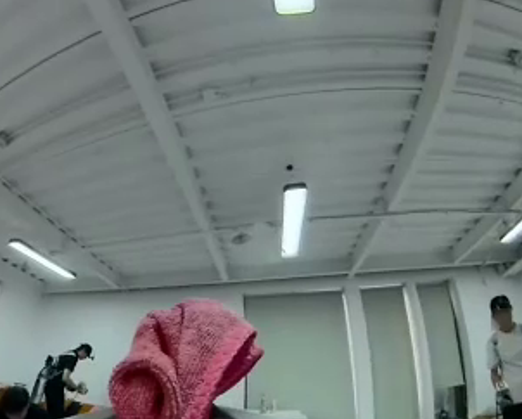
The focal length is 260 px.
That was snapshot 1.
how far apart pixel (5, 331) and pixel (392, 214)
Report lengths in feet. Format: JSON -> {"value_ft": 19.5}
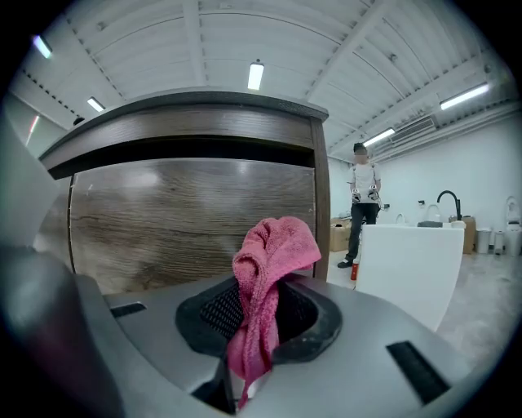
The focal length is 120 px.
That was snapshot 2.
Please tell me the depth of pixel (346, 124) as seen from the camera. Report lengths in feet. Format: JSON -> {"value_ft": 7.5}
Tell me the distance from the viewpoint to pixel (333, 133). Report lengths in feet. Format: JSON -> {"value_ft": 8.9}
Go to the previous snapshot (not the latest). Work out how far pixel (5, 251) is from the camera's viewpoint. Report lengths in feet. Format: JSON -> {"value_ft": 9.2}
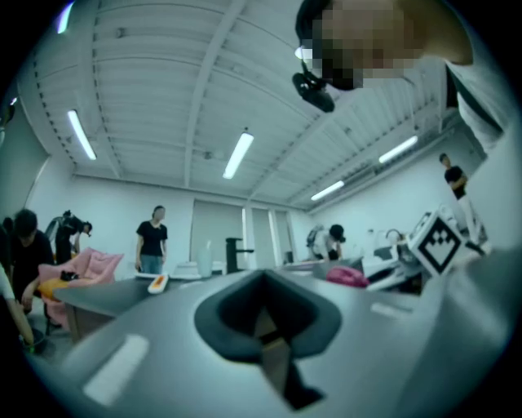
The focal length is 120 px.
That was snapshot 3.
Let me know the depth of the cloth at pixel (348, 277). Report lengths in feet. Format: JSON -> {"value_ft": 0.5}
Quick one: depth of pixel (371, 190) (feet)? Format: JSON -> {"value_ft": 10.8}
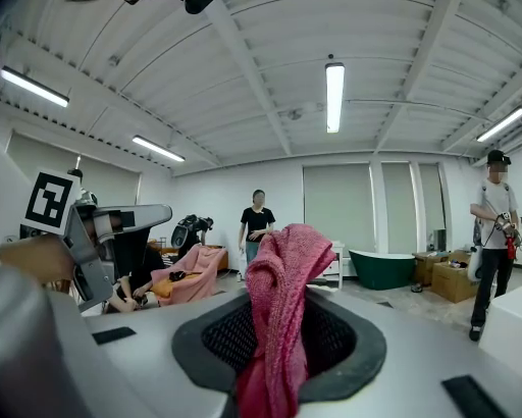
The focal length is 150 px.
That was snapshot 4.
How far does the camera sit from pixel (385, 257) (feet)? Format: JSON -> {"value_ft": 6.6}
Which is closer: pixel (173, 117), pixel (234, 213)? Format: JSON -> {"value": "pixel (173, 117)"}
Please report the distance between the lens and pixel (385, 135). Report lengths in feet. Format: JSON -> {"value_ft": 6.7}
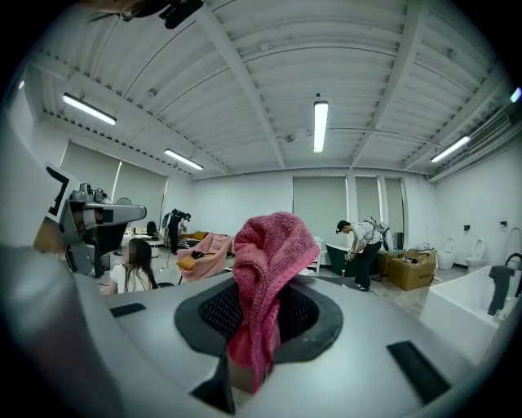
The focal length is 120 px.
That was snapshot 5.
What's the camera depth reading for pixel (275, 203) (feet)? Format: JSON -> {"value_ft": 11.7}
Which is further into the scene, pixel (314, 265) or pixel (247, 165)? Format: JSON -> {"value": "pixel (247, 165)"}
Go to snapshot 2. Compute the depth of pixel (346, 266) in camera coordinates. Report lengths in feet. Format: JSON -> {"value_ft": 4.4}
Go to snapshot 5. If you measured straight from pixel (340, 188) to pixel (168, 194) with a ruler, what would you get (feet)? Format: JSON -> {"value_ft": 18.4}
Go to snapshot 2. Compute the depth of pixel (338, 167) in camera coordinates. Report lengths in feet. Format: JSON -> {"value_ft": 12.3}
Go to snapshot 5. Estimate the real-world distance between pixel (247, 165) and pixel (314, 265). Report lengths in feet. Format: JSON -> {"value_ft": 11.2}
